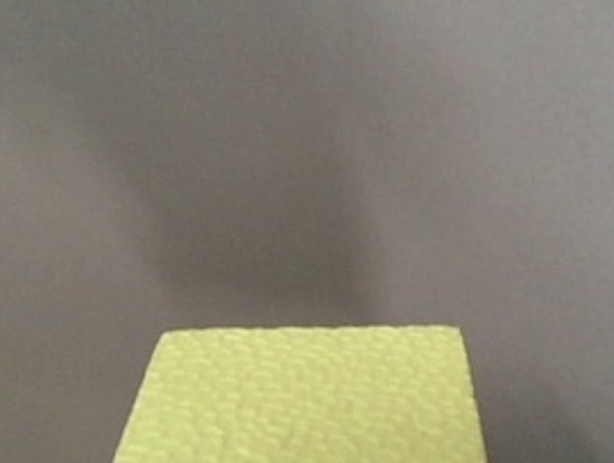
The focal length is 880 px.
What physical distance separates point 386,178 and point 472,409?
126 millimetres

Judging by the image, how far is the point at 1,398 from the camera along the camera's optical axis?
0.328 meters

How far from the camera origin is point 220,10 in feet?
0.874

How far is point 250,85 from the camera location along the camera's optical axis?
27.0cm

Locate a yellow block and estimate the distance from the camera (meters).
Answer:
[300, 452], 0.139 meters

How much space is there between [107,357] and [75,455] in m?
0.044

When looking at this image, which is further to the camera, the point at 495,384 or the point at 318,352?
the point at 495,384

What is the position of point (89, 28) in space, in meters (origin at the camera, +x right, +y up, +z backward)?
(-0.067, 0.063, -0.280)

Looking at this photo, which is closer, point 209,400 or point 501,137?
point 209,400

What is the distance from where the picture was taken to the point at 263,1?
0.859ft

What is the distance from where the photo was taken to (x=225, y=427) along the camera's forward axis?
14.7 cm

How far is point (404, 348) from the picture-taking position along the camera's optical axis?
0.168 m

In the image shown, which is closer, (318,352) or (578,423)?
(318,352)

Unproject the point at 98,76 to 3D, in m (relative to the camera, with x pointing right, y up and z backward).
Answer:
(-0.065, 0.049, -0.283)

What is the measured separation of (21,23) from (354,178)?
4.62 inches

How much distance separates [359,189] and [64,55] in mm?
103

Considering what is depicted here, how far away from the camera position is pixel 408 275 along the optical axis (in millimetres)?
272

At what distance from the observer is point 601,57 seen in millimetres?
240
